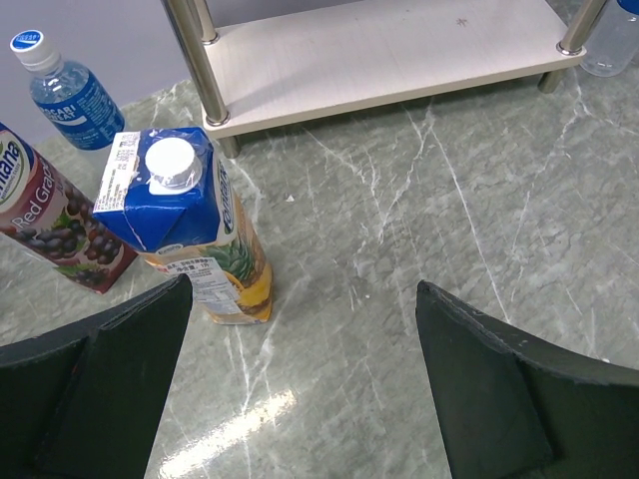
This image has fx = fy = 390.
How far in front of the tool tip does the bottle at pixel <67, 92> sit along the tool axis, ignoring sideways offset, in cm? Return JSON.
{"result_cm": 26.3}
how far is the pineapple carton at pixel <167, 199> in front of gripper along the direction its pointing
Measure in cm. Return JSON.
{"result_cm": 8.4}
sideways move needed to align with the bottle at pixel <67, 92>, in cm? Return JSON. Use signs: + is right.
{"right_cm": -23.9}
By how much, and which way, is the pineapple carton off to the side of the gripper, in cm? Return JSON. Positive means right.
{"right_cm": -8.5}
